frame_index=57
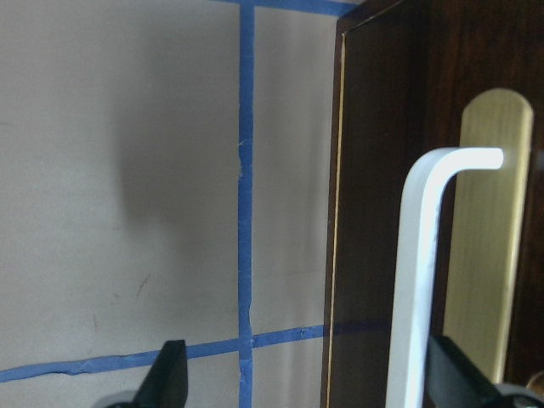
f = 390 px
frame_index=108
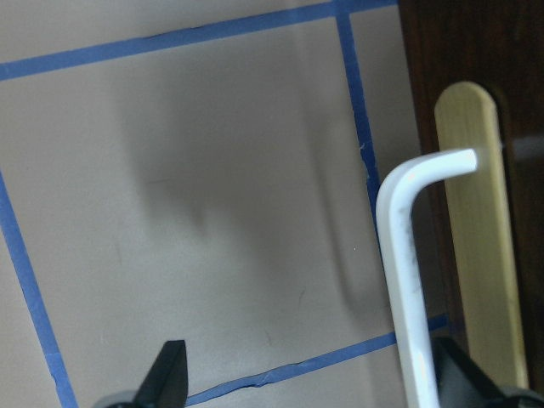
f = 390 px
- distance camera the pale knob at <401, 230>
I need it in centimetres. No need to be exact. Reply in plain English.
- Measured from the camera, the pale knob at <401, 230> is 16 centimeters away.
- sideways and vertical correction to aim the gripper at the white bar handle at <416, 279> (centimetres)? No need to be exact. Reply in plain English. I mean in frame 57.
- The sideways and vertical offset from the gripper's axis to the white bar handle at <416, 279> is 4 centimeters right and 3 centimeters up.
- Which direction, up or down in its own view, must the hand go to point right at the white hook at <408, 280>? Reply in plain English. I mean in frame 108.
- To point straight at the white hook at <408, 280>, the robot's hand shifts in its camera picture up.
